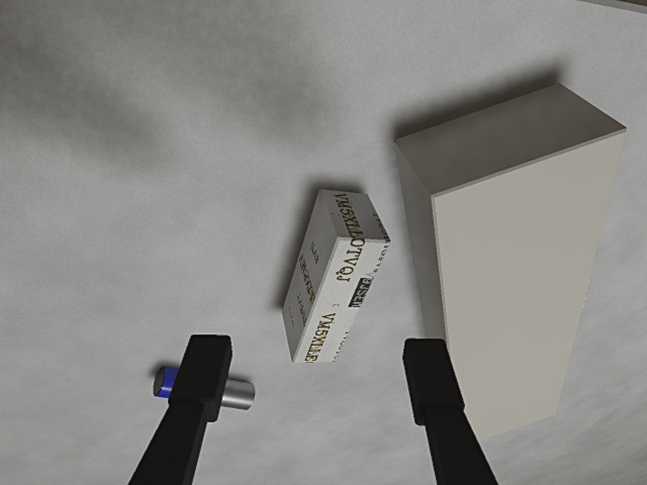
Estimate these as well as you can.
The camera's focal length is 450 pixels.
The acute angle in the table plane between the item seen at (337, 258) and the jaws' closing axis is 76°.
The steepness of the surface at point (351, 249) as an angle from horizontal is 0°.
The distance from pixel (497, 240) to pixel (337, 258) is 5.7 centimetres.
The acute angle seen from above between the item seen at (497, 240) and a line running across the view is 76°.
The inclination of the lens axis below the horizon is 47°.
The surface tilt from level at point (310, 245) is 90°.
